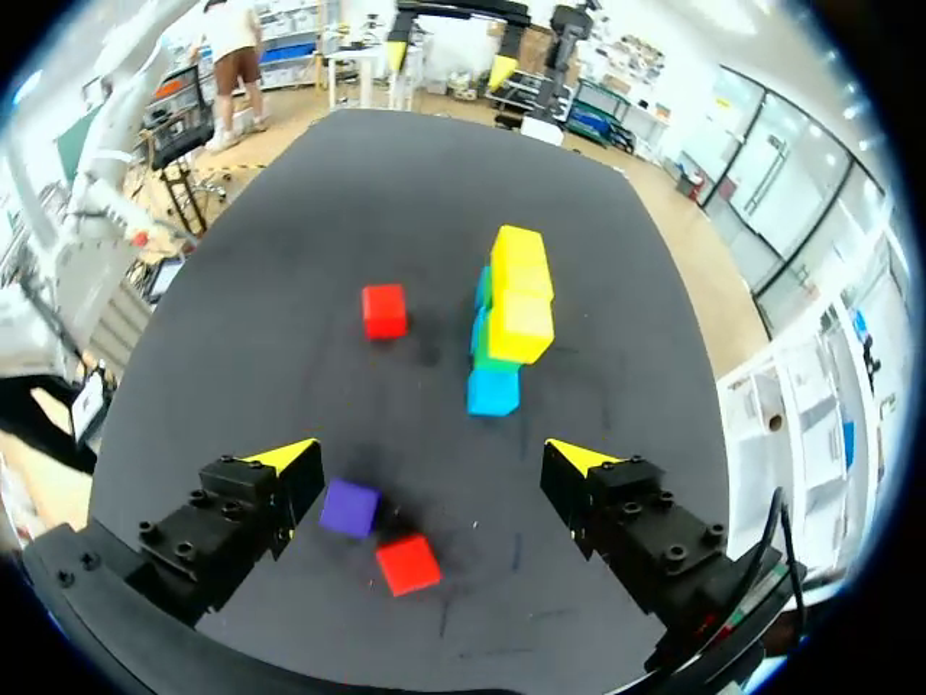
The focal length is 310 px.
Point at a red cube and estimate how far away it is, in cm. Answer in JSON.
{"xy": [384, 300], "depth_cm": 23.1}
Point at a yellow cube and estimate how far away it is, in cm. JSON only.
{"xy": [523, 317], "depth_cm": 16.6}
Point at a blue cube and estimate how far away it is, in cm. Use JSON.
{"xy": [494, 391], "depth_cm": 20.6}
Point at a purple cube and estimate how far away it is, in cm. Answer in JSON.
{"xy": [349, 510], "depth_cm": 15.1}
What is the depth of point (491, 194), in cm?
38.3
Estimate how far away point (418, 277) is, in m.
0.287
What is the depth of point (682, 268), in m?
1.830
